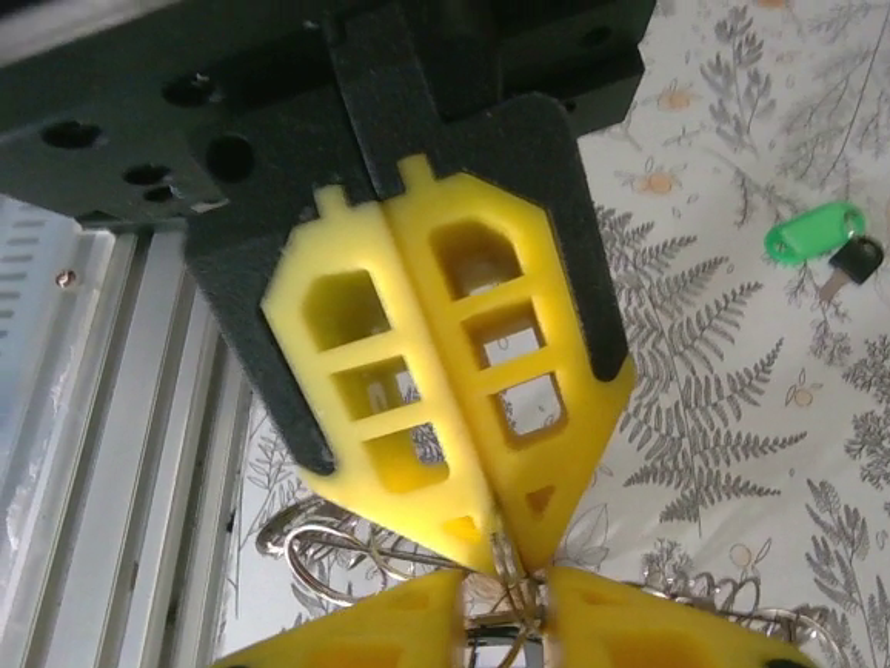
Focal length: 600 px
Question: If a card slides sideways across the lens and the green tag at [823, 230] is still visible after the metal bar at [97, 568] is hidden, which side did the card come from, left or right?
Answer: left

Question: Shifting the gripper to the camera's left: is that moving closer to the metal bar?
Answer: yes

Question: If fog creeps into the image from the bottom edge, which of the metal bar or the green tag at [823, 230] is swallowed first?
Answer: the metal bar

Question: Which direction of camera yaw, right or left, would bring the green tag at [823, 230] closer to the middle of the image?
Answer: right

